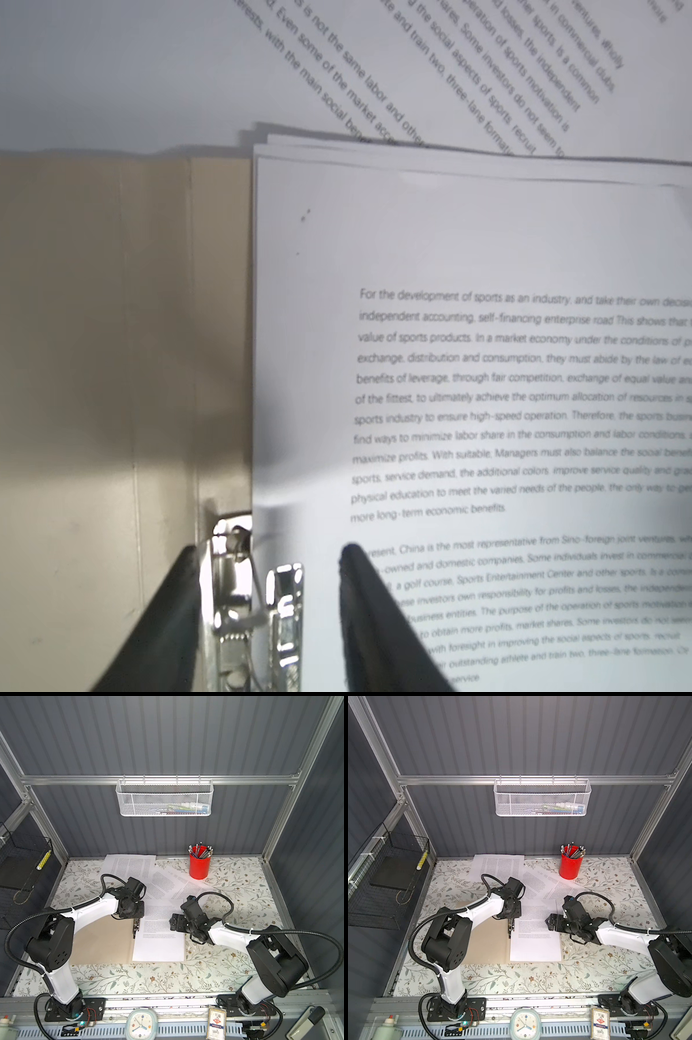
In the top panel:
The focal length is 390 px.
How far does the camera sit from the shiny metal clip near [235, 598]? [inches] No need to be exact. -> 5
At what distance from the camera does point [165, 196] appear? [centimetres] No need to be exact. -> 11
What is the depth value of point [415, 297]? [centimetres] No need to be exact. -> 14
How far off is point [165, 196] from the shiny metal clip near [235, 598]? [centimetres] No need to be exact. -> 13
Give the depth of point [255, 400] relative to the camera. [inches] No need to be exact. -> 5
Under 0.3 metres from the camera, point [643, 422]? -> yes
